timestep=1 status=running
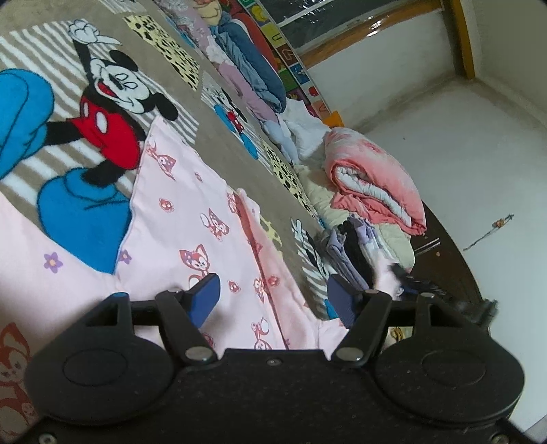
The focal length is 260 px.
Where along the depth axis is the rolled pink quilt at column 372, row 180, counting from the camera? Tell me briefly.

40.1 in, roughly.

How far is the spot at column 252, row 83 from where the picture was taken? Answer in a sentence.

The spot at column 252, row 83 sits about 42.8 in away.

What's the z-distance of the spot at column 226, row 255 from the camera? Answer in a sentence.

That's 10.5 in.

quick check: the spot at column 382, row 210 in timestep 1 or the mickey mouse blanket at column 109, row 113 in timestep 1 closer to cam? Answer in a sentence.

The mickey mouse blanket at column 109, row 113 in timestep 1 is closest.

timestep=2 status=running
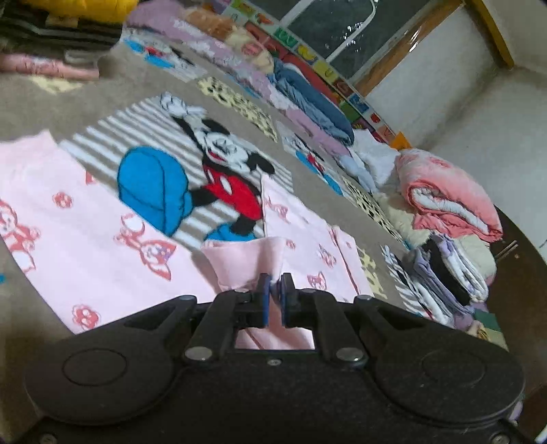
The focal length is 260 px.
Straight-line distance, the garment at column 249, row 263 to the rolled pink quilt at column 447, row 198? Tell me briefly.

42.7 in or so.

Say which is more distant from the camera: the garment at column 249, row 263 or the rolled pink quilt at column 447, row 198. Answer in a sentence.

The rolled pink quilt is further.

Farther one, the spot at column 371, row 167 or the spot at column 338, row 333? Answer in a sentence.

The spot at column 371, row 167 is further away.

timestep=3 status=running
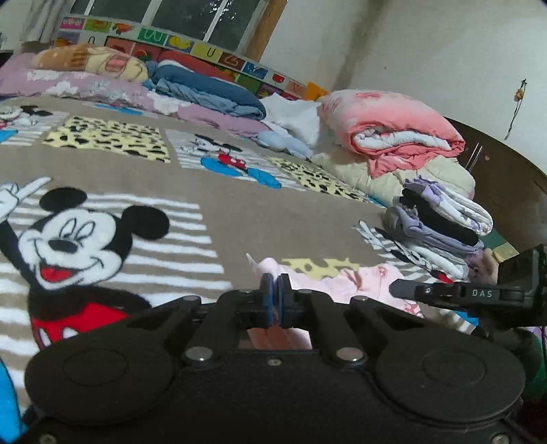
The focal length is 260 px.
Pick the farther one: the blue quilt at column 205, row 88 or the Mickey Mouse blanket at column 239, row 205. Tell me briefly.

The blue quilt, by depth.

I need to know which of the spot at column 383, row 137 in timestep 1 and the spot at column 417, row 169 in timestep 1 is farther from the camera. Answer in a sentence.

That would be the spot at column 383, row 137 in timestep 1.

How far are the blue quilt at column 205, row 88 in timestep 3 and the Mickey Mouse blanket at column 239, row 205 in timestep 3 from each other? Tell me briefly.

~32.6 in

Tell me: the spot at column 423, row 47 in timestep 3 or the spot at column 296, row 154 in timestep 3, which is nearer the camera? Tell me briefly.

Going with the spot at column 296, row 154 in timestep 3.

